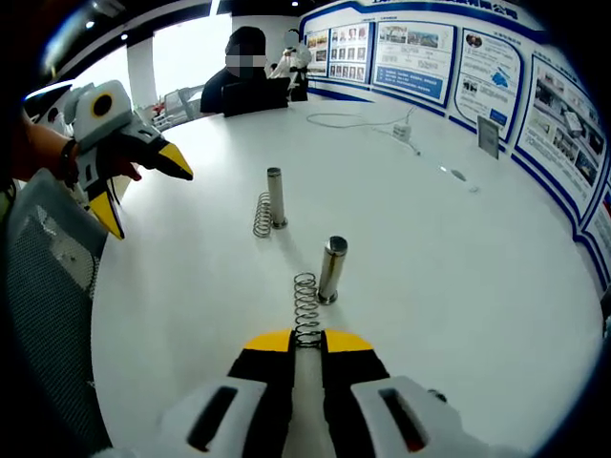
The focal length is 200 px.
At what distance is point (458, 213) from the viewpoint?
0.220 meters

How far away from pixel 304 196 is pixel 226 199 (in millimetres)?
90

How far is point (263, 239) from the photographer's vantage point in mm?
176

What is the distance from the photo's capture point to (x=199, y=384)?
0.290 feet

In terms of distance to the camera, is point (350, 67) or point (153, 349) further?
point (350, 67)

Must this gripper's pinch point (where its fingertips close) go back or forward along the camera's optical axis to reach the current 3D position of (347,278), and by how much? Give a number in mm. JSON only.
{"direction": "forward", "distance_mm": 27}

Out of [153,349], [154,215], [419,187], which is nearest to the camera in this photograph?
[153,349]

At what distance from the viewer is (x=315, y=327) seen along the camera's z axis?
124 mm

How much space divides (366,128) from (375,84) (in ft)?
8.300

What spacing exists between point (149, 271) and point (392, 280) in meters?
0.218

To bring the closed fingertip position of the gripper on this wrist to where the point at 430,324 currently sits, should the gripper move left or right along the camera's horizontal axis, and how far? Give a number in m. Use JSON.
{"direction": "right", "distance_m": 0.088}

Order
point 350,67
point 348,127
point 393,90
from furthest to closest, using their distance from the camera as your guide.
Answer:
point 350,67 > point 393,90 > point 348,127

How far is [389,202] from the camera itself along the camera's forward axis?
0.223 meters

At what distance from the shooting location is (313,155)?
0.303 m

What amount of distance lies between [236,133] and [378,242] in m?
0.402

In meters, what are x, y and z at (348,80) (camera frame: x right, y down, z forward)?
(0.631, -2.458, 2.445)

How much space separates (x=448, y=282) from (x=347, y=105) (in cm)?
78.5

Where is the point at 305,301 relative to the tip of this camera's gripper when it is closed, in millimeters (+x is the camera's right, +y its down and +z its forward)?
(-6, -16, 12)

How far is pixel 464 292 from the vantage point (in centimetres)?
13.9

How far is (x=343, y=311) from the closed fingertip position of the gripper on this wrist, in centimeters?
2.3

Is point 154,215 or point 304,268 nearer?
point 304,268

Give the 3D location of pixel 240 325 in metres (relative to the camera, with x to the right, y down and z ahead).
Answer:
(-0.047, 0.061, 0.122)

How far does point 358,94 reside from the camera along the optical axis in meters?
2.440

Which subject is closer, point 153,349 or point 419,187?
point 153,349

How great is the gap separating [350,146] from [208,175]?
0.819 feet

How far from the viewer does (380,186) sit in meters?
0.246

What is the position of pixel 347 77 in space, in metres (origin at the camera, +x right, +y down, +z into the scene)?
(0.619, -2.512, 2.428)
